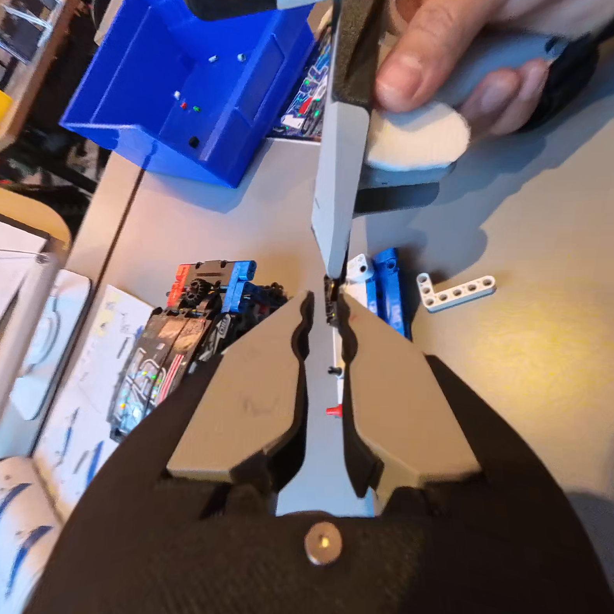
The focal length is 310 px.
[request] Compared to the surface at (430,156), how much farther from the lens is the surface at (27,502) in cm? Return JSON.
[reply] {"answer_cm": 21.8}
[request] I want to know how far the desk at (519,355) is from the camera. I need it in cm. Return JSON.
[reply] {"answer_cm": 15.3}
[request] I'd like the distance from the camera to the surface at (368,128). I need it in cm. Return JSON.
[reply] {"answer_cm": 12.8}
[request] Depth estimate for the surface at (558,135), please. I need it in cm. Return JSON.
[reply] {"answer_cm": 17.8}
[request] Determine whether the surface at (552,441) or the surface at (221,423) is closer to the camera. Return JSON.
[reply] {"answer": "surface at (221,423)"}
